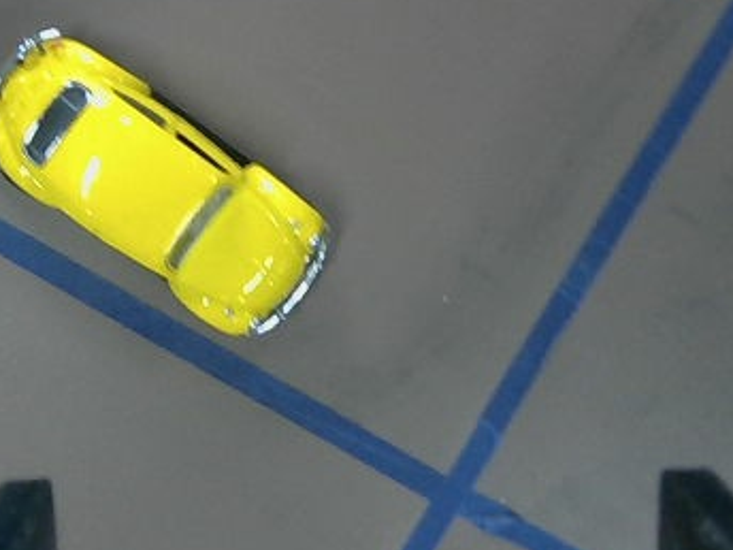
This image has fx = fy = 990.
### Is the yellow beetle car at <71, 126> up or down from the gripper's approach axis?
up

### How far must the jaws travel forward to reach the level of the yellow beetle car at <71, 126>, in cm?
12.9 centimetres

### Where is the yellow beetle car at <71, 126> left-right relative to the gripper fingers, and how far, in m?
left: 0.072 metres

